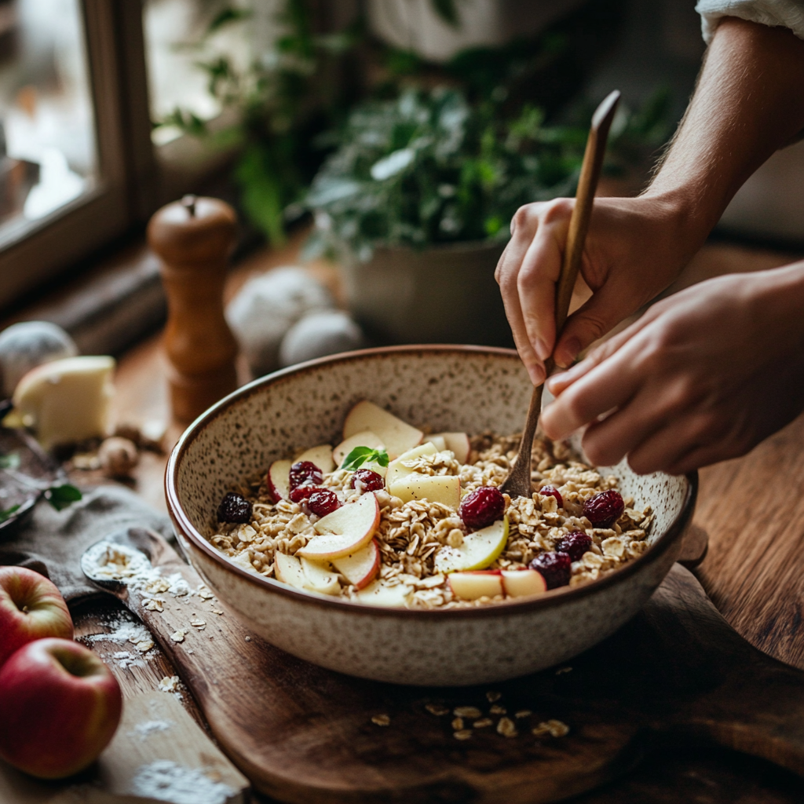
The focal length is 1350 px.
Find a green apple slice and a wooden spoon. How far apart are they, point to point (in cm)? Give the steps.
Green apple slice: pixel (474, 549), depth ≈ 70.6 cm
Wooden spoon: pixel (566, 279), depth ≈ 70.1 cm
Offset across the image ≈ 14.8 cm
Depth offset = 70.6 − 70.1 = 0.5 cm
Total distance = √(offset across the image² + depth offset²) = √(14.8² + 0.5²) = 14.8 cm
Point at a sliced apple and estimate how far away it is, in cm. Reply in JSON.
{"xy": [344, 530], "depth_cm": 72.5}
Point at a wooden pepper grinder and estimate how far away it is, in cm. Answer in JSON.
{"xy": [196, 300], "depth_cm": 98.3}
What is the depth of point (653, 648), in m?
0.71
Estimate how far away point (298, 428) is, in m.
0.83
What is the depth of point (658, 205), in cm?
74.7
